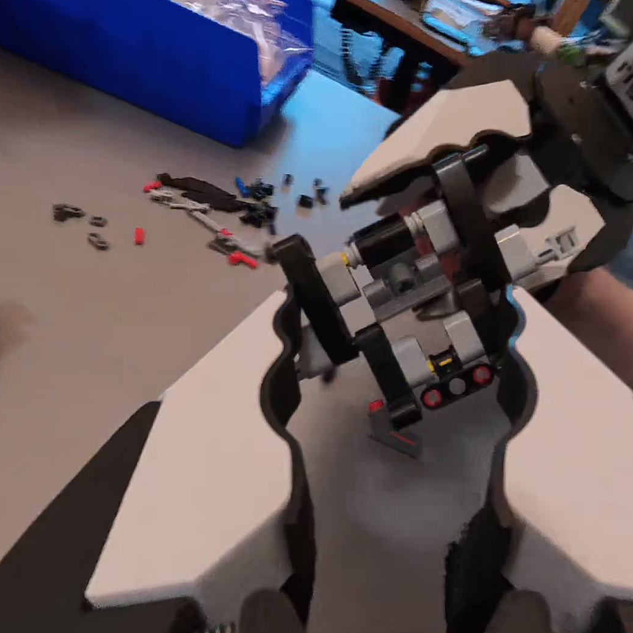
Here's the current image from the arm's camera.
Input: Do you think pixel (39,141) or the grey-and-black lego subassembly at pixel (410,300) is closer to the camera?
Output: grey-and-black lego subassembly at pixel (410,300)
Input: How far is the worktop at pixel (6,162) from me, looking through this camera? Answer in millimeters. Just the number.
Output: 387
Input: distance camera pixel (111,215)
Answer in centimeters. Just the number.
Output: 37.9
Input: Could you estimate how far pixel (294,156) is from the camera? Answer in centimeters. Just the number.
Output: 52.5
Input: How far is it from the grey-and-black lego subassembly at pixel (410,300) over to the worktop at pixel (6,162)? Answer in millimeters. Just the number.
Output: 354
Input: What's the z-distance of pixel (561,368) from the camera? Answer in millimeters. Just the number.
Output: 91
